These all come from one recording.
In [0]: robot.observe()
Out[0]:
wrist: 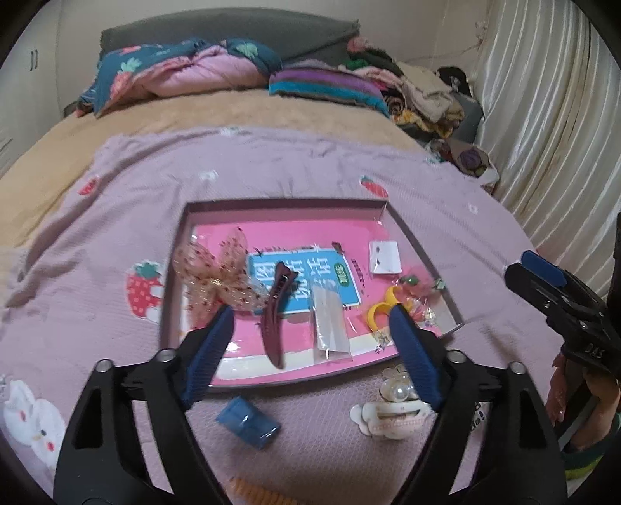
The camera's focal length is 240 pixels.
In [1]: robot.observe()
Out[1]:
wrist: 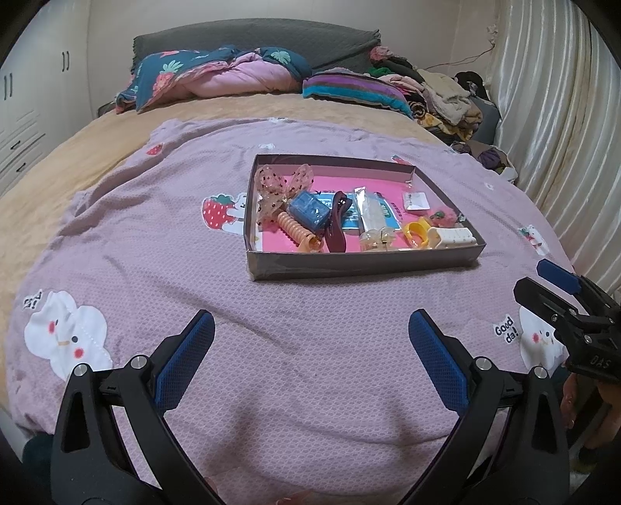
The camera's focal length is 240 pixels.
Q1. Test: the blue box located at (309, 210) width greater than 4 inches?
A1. No

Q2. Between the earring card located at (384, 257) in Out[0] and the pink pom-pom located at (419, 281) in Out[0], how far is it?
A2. Approx. 2.3 inches

